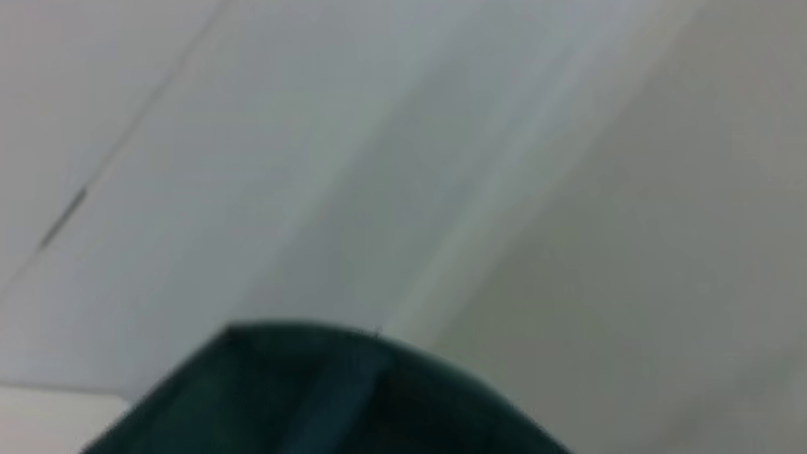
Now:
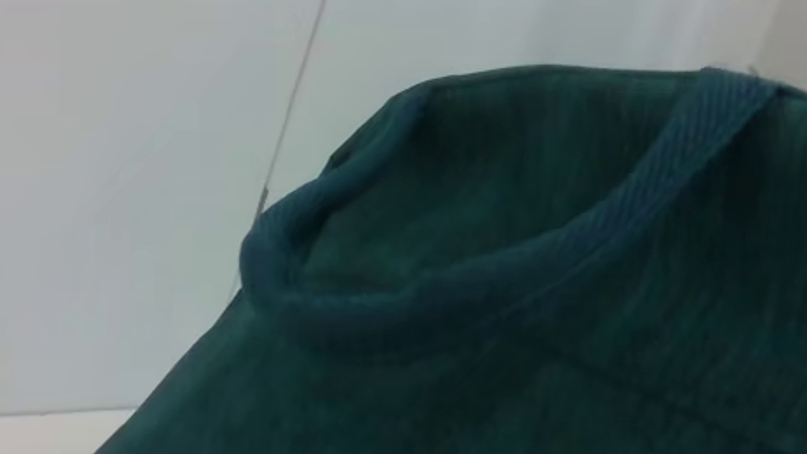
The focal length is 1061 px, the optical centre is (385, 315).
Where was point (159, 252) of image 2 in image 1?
out of view
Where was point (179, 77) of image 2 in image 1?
[17, 78]
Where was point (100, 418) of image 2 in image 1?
out of view
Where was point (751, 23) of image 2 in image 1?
[573, 143]
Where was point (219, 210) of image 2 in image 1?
[17, 210]
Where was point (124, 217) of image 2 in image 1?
out of view
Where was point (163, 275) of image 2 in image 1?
out of view
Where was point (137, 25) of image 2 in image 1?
out of view
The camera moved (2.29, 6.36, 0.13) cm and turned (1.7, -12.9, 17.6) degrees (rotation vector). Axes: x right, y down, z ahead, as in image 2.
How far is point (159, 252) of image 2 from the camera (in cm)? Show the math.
In image 1: out of view, so can't triangulate
Estimated depth ≈ 58.0 cm
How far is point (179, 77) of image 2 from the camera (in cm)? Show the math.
In image 1: (17, 78)
Lens distortion: small
Corrected for the turn = (17, 78) rotated by (-1.7, 12.9, -17.6) degrees = (221, 202)
Shift in y = 202 − 77 = 125 px
Pixels from centre = 202 − 315 = -113 px
Depth = (focal length × move down − pixels from centre × move ahead) ÷ shift = (1061 × 6.36 − (-113) × 0.13) ÷ 125 = (6747.96 − (-14.69)) ÷ 125 = 6762.65 ÷ 125 = 54.1 cm
